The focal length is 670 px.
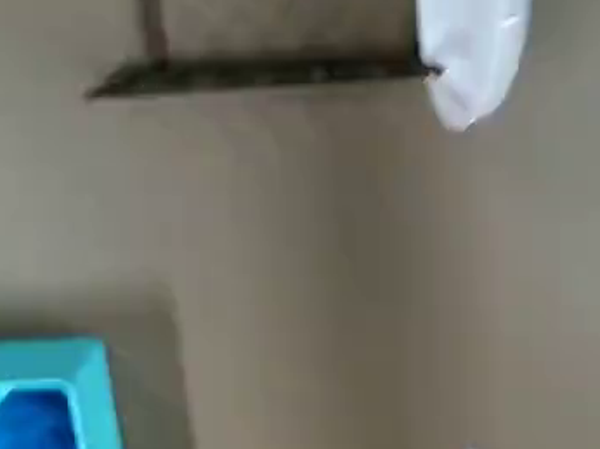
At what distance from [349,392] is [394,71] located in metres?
0.300

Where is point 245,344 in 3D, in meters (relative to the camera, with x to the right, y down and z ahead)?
(-0.051, 0.112, 0.628)

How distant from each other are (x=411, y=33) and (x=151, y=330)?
352 millimetres

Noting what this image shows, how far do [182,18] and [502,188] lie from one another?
0.997ft

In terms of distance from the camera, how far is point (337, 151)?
1.883 feet

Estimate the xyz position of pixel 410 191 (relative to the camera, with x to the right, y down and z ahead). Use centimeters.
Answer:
(9.5, -2.9, 58.1)

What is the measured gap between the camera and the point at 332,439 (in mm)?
652

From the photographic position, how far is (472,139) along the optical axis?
0.566 metres

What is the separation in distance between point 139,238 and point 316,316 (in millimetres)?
175

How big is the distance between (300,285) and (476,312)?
16.2 centimetres

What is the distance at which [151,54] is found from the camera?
1.830 ft

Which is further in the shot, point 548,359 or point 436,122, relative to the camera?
point 548,359

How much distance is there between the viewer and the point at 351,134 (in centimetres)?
56.9

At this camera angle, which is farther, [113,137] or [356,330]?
[356,330]

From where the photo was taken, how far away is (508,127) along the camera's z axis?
0.562 metres

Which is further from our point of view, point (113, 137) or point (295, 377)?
point (295, 377)

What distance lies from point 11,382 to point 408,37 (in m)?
0.425

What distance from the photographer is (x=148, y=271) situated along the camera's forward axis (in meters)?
0.612

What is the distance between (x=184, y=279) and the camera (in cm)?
61.3

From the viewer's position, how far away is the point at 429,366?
2.053ft

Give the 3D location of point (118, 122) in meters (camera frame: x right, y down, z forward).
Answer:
(-0.154, -0.087, 0.575)
